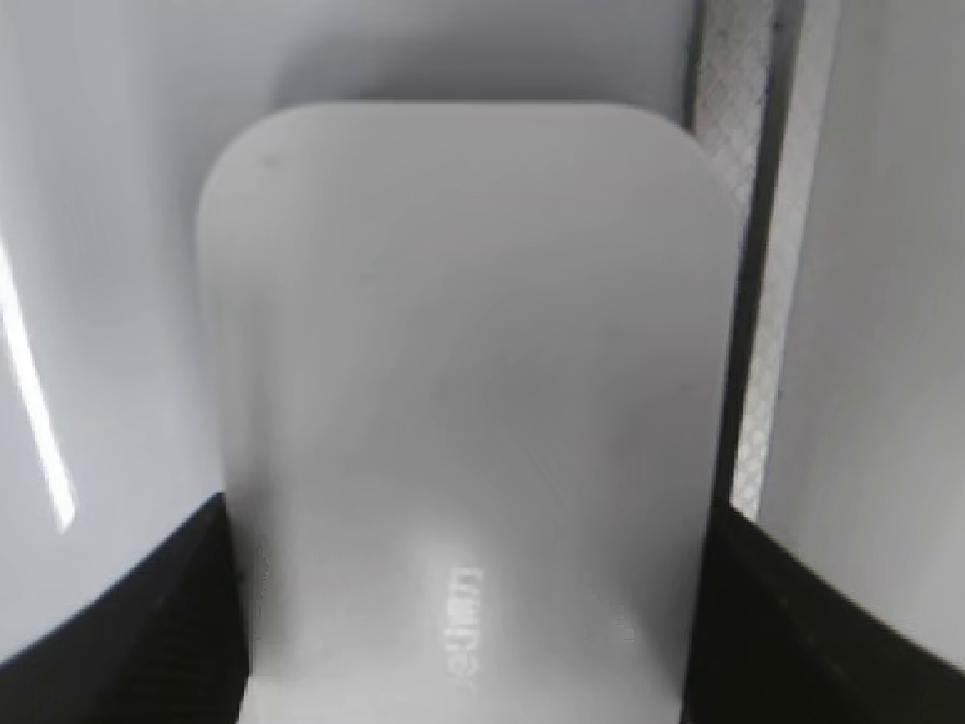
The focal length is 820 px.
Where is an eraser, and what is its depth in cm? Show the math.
Pixel: (467, 452)
Edges: (224, 452), (714, 452)
Apparent size = 714 - 224 = 490 px
Physical size ≈ 6.2 cm
Distance from the camera = focal length × physical size / apparent size = 820 × 6.2 / 490 = 10.4 cm
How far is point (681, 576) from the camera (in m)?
0.106
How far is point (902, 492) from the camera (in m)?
0.145
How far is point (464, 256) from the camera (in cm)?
9.6
